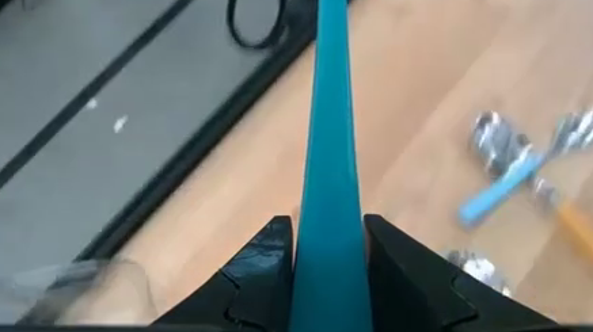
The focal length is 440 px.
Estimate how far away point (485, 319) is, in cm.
5.9
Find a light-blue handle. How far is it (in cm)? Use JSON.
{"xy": [490, 197], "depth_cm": 37.5}
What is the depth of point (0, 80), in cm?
187.1
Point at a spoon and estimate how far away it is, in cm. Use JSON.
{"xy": [581, 126], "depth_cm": 38.9}
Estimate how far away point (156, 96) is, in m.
1.639
